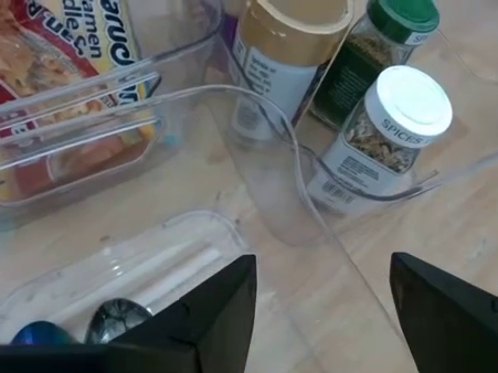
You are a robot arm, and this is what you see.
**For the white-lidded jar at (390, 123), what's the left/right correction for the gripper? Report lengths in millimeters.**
right: 40 millimeters

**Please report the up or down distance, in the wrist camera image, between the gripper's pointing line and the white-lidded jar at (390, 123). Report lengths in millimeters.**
up: 32 millimeters

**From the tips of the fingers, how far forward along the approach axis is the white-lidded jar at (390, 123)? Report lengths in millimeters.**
around 81 millimeters

